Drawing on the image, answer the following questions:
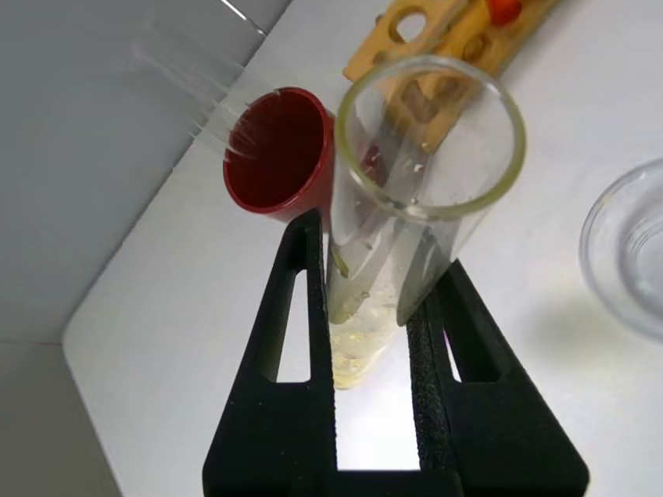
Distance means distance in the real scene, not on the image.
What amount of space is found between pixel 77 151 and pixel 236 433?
427 mm

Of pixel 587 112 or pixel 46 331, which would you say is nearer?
pixel 587 112

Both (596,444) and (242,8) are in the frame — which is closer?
(596,444)

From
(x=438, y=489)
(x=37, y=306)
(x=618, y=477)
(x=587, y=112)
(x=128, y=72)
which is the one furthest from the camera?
(x=37, y=306)

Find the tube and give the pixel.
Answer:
(370, 279)

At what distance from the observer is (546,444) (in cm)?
7.2

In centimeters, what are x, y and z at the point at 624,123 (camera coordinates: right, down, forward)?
(16.8, -7.2, 29.2)

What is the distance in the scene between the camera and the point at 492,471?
2.69 inches

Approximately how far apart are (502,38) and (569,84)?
5.2 centimetres

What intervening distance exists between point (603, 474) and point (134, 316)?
0.41 metres

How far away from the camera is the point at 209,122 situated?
1.597 feet

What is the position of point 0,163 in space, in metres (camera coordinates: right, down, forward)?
(-0.270, -0.069, 0.400)

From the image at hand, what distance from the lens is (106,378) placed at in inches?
19.53

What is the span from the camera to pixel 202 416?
0.42 m

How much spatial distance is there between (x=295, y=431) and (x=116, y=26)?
40.3 cm

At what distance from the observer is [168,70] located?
0.43 meters

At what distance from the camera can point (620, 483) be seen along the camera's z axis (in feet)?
0.85

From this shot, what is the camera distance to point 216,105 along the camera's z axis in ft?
1.59
